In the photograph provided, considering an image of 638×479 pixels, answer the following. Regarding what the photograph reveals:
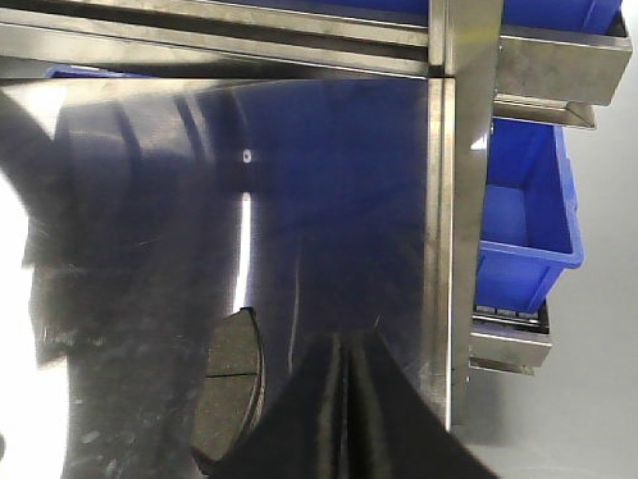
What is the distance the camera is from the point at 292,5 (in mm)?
648

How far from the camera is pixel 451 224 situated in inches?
18.76

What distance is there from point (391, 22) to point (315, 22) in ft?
0.252

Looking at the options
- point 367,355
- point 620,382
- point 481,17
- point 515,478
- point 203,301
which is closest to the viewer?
point 367,355

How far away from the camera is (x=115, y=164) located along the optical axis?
1.867 feet

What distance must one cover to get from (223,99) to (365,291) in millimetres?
275

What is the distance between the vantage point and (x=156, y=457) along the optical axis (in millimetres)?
380

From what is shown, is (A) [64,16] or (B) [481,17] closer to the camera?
(B) [481,17]

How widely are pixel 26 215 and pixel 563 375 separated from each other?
1.068 metres

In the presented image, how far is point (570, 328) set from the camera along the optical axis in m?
1.328

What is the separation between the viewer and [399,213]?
0.491 metres

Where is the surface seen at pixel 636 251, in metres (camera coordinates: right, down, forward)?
(0.730, 0.028, 1.441)

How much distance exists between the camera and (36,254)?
50.4 centimetres

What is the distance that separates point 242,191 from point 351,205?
0.094 meters

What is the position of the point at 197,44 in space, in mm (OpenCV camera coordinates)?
(-122, -199, 645)

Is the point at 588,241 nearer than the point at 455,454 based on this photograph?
No

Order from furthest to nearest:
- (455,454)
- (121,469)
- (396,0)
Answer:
(396,0), (121,469), (455,454)

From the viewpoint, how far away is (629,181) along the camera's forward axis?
1.588 m

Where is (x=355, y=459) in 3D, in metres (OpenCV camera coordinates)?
(0.006, 0.035, 0.102)

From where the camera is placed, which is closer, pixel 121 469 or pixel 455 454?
pixel 455 454

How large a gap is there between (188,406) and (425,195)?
0.779ft

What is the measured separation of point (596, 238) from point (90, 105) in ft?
4.028

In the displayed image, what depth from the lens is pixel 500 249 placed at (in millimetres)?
986
